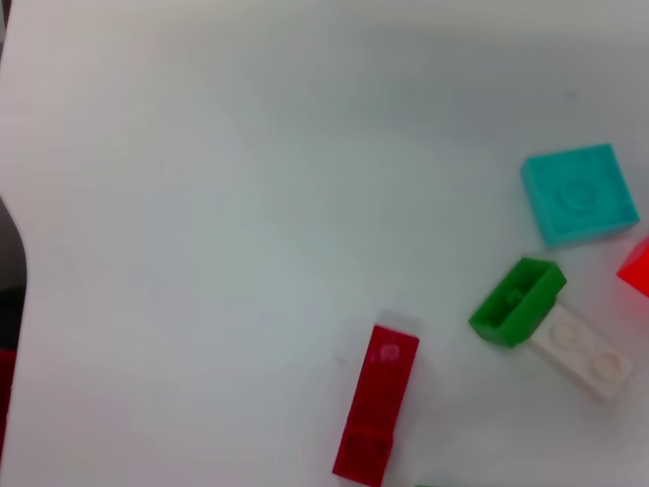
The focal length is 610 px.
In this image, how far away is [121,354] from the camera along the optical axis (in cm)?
21.2

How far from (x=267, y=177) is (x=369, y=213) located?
4.2cm

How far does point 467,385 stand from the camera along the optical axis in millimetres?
208

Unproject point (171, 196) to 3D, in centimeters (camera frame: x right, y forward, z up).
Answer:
(-5.9, 23.1, 1.9)

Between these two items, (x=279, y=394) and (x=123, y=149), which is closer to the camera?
(x=279, y=394)

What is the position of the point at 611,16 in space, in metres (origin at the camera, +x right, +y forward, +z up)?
(0.118, 0.260, 0.097)

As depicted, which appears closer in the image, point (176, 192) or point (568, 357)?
point (568, 357)

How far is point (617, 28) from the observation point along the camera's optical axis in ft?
0.845

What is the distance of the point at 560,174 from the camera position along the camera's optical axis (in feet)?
0.734

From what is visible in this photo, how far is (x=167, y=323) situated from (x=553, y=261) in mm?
139

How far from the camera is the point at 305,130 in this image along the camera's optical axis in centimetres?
24.0

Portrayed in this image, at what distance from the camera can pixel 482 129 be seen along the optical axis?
241 millimetres

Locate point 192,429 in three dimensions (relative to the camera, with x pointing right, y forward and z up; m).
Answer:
(-0.045, 0.203, -0.060)

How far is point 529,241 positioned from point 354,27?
113mm

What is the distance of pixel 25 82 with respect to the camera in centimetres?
24.6

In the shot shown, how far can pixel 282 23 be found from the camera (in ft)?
0.842

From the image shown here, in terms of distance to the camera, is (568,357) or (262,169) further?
(262,169)

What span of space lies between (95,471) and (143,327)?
48 mm

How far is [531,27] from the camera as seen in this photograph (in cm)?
25.7

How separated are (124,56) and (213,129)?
0.163ft

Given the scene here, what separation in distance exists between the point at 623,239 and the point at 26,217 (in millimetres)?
218
